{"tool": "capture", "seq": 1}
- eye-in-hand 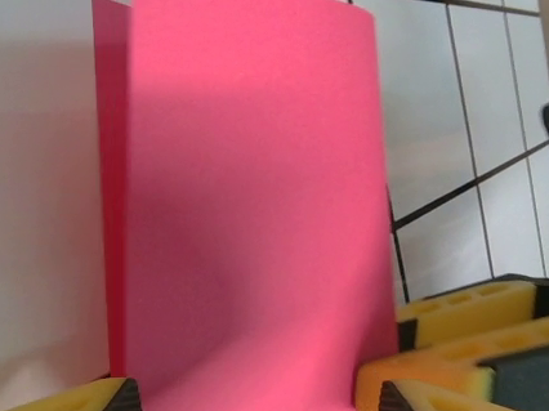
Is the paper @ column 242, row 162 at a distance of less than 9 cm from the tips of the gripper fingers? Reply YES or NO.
YES

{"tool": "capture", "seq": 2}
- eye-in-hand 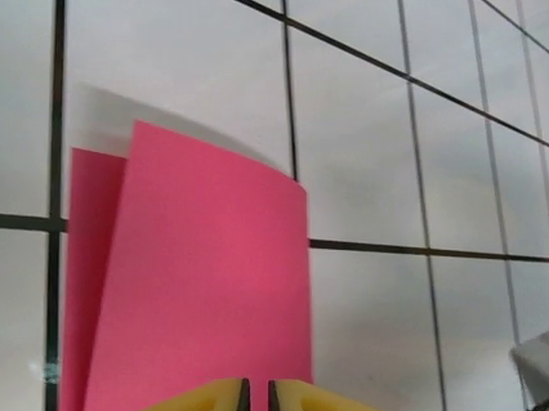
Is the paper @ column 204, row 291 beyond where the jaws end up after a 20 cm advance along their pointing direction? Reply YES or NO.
NO

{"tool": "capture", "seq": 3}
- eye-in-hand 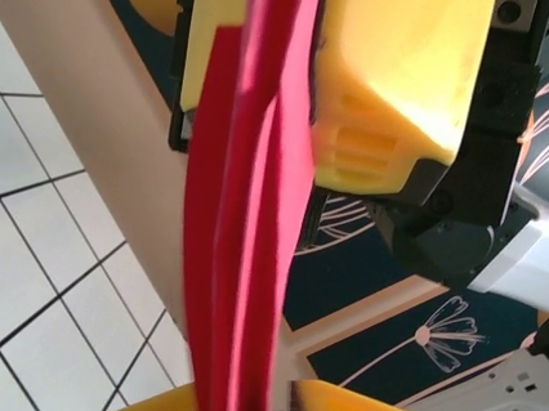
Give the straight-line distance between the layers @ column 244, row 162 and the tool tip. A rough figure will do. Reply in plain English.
It's 5 cm.

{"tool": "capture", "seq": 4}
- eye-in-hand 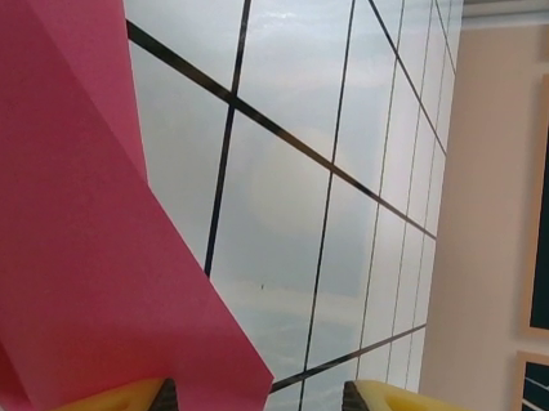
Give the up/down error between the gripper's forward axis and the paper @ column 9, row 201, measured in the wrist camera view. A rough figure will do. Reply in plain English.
Approximately 4 cm up.

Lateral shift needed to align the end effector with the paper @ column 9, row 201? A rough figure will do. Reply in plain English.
From here, 4 cm to the left.

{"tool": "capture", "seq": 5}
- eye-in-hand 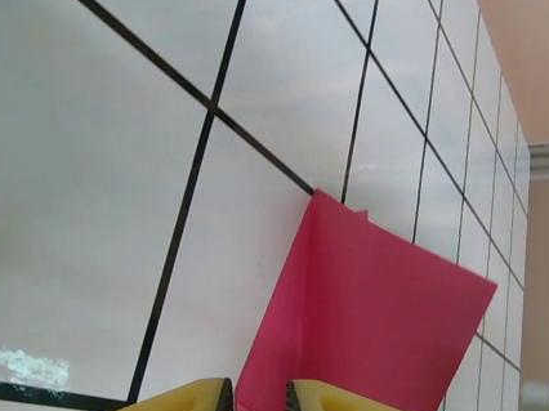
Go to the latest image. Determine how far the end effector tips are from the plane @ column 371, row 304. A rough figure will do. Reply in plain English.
12 cm in a straight line.

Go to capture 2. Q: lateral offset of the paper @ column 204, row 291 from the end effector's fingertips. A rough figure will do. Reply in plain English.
Close to 2 cm to the left.

